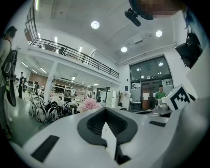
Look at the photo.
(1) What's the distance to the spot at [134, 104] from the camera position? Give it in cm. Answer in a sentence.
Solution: Seen from the camera, the spot at [134, 104] lies at a depth of 348 centimeters.
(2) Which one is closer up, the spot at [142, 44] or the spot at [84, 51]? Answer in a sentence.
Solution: For the spot at [142, 44] versus the spot at [84, 51], closer to the camera is the spot at [142, 44].
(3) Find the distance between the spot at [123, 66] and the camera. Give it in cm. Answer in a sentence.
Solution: The z-distance from the camera to the spot at [123, 66] is 496 centimeters.
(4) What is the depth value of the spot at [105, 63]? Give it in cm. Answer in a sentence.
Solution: The range from the camera to the spot at [105, 63] is 429 centimeters.
